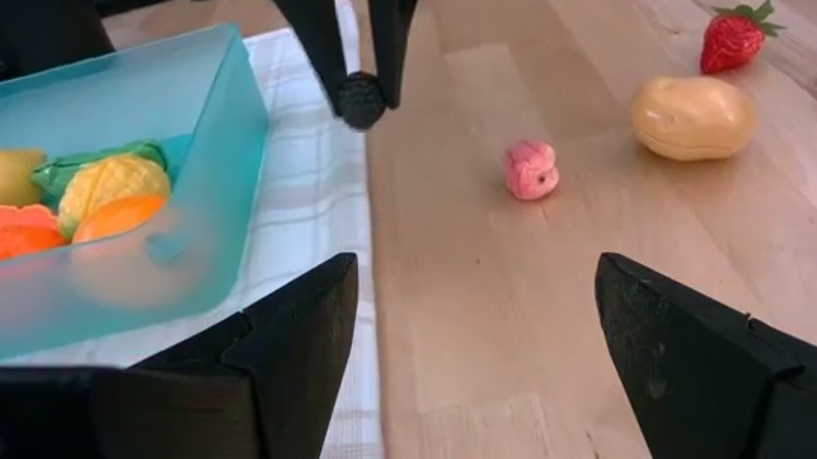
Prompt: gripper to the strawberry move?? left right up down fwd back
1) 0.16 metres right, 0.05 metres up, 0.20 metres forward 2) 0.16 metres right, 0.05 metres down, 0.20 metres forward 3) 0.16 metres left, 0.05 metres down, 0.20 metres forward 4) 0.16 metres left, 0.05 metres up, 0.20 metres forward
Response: 1

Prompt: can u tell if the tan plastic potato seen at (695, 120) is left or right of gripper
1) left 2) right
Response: 2

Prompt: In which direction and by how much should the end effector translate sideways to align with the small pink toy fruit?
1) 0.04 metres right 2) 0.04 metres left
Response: 1

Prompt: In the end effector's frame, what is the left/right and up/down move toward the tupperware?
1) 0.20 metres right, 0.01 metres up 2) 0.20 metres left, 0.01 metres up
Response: 2

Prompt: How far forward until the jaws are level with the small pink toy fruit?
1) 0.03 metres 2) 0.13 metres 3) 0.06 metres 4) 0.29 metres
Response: 2

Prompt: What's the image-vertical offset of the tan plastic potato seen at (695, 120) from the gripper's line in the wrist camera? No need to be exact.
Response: 0.01 metres up

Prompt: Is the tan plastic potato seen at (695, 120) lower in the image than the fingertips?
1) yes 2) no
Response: 2

